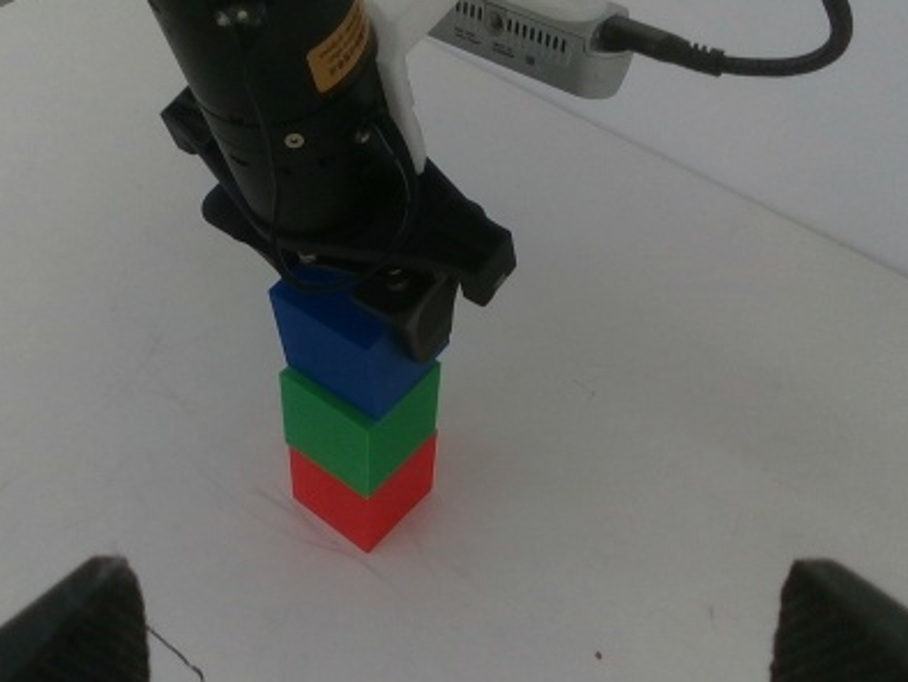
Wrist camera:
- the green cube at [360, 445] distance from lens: 0.440 metres
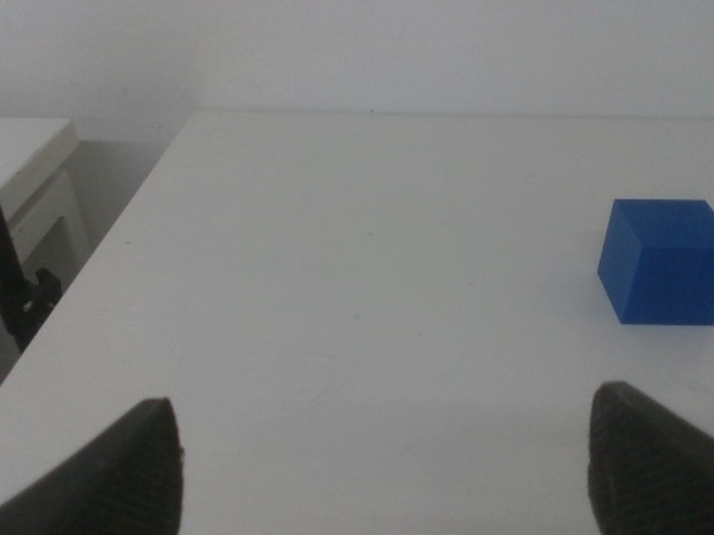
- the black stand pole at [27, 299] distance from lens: 0.461 metres
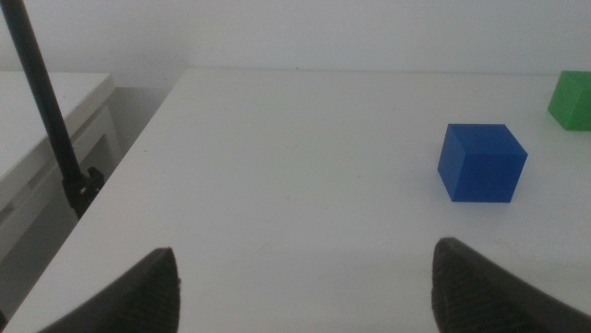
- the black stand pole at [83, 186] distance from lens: 0.462 metres
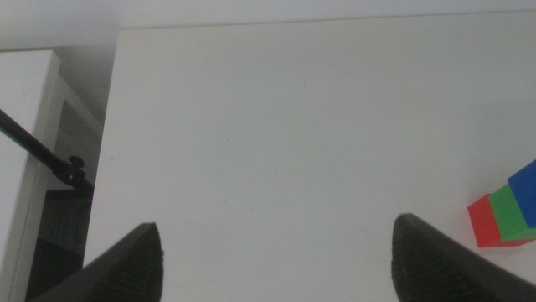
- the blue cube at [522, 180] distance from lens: 0.358 metres
